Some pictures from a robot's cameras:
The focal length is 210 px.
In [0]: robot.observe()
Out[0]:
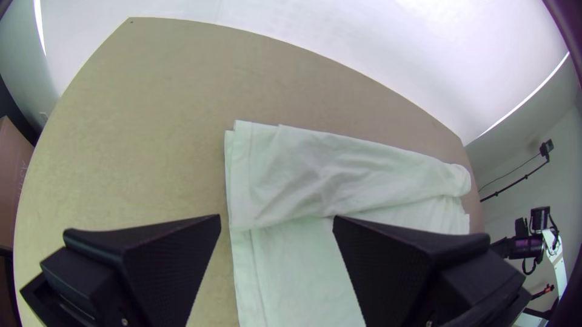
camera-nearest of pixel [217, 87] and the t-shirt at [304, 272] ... the t-shirt at [304, 272]
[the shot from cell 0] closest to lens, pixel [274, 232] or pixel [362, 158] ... pixel [274, 232]
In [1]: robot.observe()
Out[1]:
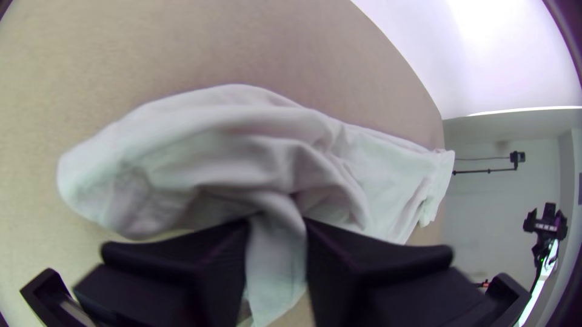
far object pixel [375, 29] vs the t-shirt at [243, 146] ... pixel [375, 29]
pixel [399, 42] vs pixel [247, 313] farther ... pixel [399, 42]
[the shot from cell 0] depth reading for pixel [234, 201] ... 214 millimeters
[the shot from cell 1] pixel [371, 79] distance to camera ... 232 millimeters
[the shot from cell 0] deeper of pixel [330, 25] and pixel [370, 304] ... pixel [330, 25]
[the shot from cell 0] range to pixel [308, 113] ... 318 millimeters
